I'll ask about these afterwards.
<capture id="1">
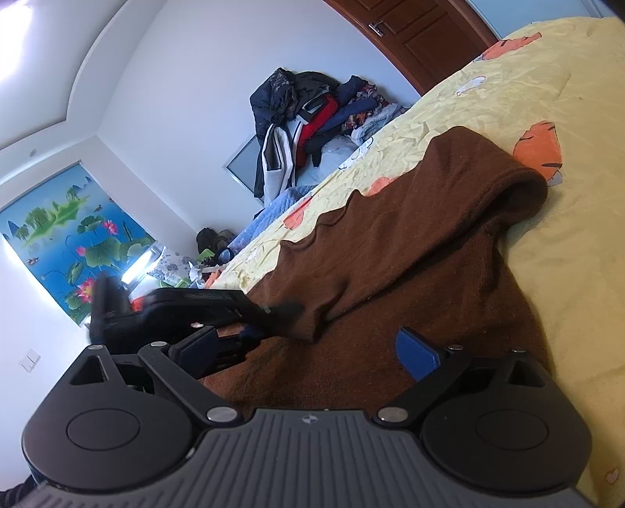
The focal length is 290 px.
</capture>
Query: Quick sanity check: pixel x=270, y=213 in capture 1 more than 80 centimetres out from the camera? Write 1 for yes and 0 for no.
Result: 1
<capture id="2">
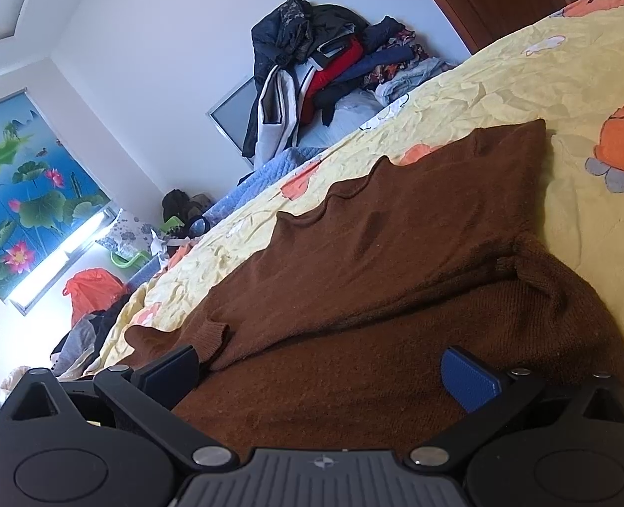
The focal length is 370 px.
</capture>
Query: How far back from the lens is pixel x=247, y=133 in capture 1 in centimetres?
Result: 238 centimetres
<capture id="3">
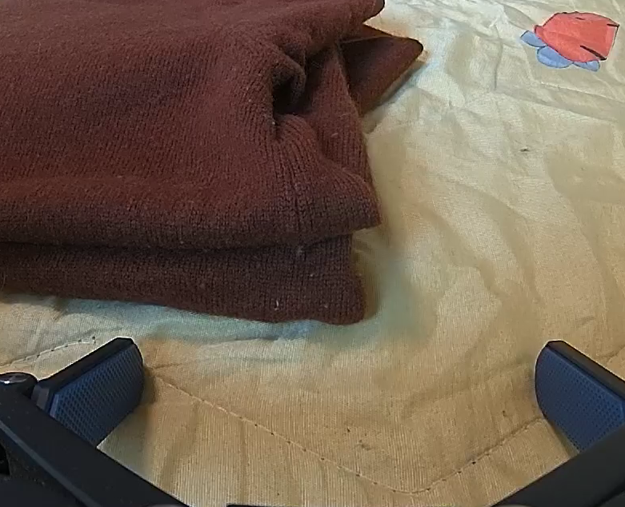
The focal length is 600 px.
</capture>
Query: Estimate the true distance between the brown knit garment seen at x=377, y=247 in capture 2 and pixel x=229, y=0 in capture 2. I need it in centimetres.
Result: 255 centimetres
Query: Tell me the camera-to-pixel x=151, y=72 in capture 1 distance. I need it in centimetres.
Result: 214 centimetres
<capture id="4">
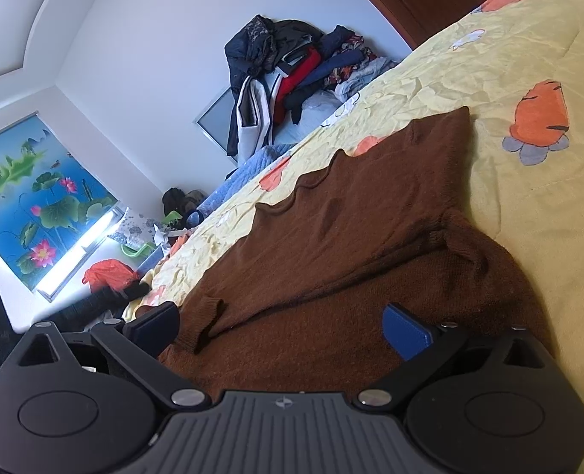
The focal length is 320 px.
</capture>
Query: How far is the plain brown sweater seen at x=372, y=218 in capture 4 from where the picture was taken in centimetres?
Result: 22 centimetres
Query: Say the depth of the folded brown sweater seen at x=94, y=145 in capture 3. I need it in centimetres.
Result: 16 centimetres
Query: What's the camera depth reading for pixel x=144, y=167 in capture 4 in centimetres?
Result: 296 centimetres
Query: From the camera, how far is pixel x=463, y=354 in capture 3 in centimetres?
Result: 15 centimetres
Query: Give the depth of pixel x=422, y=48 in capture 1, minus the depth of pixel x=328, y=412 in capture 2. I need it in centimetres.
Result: 152 centimetres
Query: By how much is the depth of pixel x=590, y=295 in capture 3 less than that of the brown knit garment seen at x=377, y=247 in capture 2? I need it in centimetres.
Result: 9 centimetres
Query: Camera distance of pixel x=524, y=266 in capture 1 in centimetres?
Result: 11 centimetres
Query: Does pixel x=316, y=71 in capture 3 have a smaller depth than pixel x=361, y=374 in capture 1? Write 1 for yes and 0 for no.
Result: 0
